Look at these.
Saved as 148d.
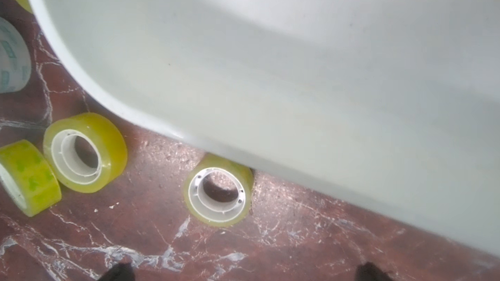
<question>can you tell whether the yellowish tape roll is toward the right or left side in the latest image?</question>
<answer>left</answer>
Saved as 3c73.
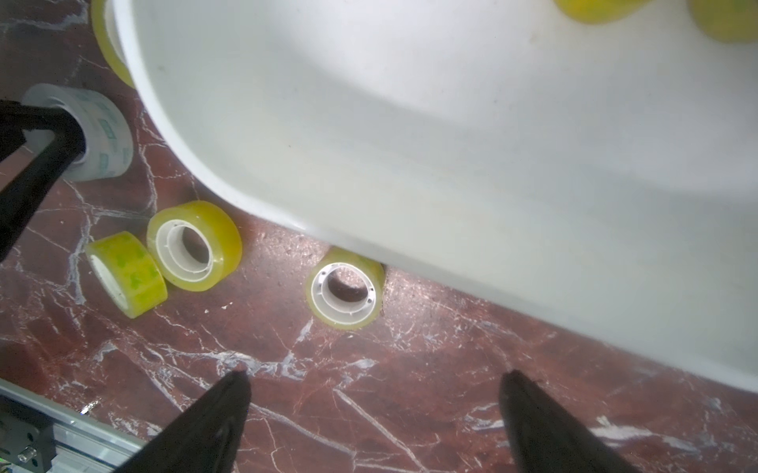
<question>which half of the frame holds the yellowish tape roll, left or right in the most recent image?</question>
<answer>left</answer>
